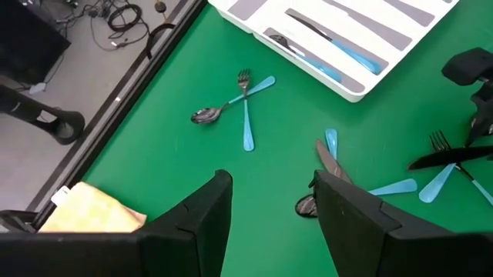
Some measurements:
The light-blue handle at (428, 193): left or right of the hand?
right
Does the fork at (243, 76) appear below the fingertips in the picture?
no
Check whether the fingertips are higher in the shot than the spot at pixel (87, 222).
yes
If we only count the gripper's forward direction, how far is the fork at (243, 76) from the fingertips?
15.2 inches
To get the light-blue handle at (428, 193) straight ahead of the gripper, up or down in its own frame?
down
